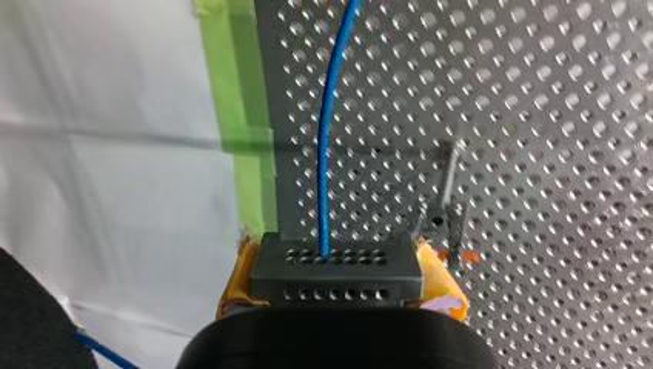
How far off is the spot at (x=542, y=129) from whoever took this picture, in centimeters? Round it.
34 centimeters

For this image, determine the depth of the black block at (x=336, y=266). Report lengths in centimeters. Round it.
11 centimeters

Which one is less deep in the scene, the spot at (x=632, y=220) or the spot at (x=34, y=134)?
the spot at (x=632, y=220)

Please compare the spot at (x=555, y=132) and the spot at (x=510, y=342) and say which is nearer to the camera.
the spot at (x=555, y=132)

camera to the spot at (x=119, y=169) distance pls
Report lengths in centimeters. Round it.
48 centimeters

